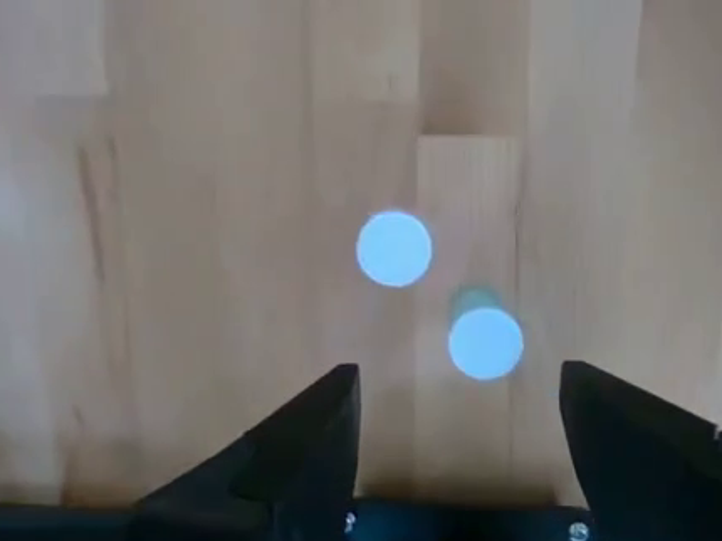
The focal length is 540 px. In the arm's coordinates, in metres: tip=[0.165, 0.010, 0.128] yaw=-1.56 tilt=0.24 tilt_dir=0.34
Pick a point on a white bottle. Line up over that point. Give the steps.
White bottle: pixel (393, 247)
Where the gripper would land: (457, 320)
Offset right in the picture ≈ -0.023 m
Offset up in the picture ≈ 0.025 m
Picture right, in the arm's axes = (cos(yaw), sin(yaw)) = (cos(-1.56), sin(-1.56)) = (0.011, -1.000)
Picture up, in the arm's axes = (-sin(yaw), cos(yaw)) = (1.000, 0.011)
Move = offset right × picture right + offset up × picture up = -0.023 × (0.011, -1.000) + 0.025 × (1.000, 0.011) = (0.025, 0.023) m
Target = tip + move = (0.165, 0.010) + (0.025, 0.023) = (0.190, 0.033) m
Length of the move = √(0.025² + 0.023²) = 0.034 m
Lined up before the move (within 0.02 m)? 0.034 ≥ 0.02, so no
